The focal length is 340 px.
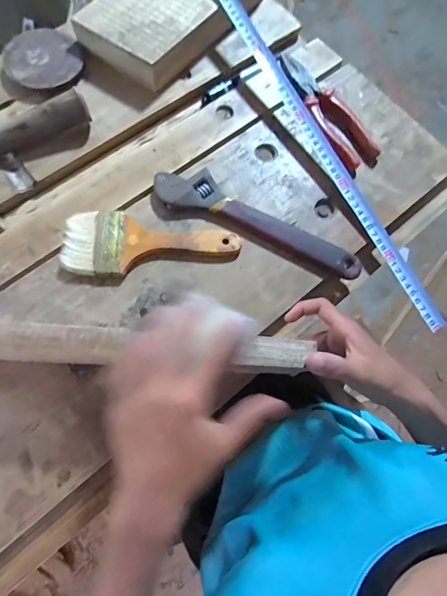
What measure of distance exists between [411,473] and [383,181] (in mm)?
330

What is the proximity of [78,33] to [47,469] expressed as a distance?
1.632ft

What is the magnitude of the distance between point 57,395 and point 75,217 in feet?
0.605

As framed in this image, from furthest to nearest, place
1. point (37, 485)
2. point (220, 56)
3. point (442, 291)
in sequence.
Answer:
point (442, 291) → point (220, 56) → point (37, 485)

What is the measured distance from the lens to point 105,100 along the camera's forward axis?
16.65 inches

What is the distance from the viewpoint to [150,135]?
430 millimetres

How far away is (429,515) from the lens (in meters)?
0.196

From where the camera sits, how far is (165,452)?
0.756ft

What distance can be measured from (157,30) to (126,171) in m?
0.174

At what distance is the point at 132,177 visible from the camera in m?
0.405

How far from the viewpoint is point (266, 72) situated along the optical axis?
427 millimetres

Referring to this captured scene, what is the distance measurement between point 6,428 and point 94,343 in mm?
140

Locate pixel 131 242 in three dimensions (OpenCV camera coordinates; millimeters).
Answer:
(-98, -59, 368)

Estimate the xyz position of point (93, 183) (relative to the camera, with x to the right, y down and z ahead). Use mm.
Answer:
(-153, -135, 406)

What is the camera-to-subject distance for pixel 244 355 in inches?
10.69

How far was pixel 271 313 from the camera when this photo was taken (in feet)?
1.189

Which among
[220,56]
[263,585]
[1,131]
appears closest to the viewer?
[263,585]

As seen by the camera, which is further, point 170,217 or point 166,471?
point 170,217

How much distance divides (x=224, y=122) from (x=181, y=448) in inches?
15.08

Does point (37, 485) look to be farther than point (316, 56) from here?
No

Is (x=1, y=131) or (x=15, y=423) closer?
(x=15, y=423)

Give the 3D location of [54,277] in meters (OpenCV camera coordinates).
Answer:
(-0.179, -0.022, 0.365)

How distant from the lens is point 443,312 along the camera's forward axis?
1272 mm
